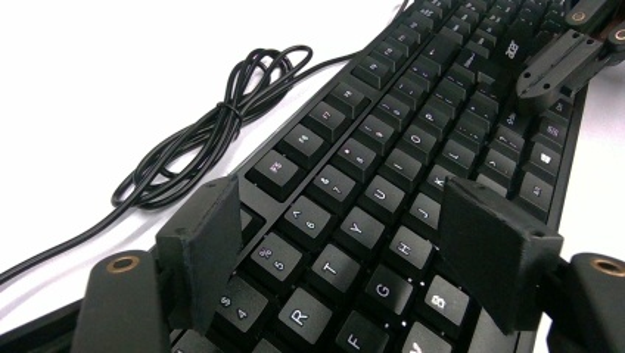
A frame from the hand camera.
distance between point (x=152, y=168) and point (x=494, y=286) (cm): 12.9
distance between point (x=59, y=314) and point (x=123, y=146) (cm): 11.2
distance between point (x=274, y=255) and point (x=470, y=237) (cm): 6.2
